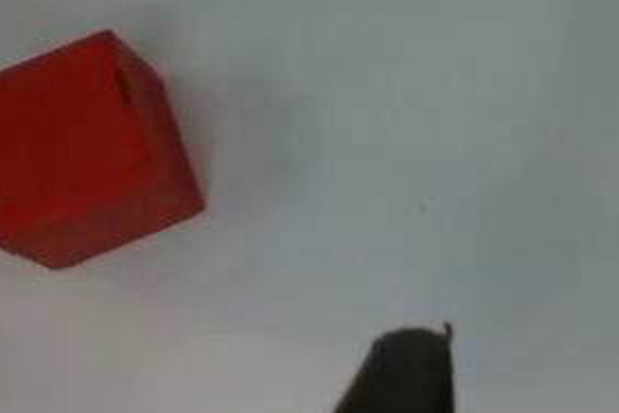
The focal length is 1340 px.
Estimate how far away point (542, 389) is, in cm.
39.7
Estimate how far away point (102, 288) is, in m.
0.416
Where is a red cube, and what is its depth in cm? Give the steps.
Location: (80, 168)
Endpoints: (36, 57), (110, 249)
Size in pixels = sqrt((110 - 36)^2 + (249 - 57)^2) = 206 px
Real size: about 6.3 cm
Depth = focal length * real size / size in pixels = 1340 * 6.3 / 206 = 41.0 cm
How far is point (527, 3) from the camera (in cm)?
43.7
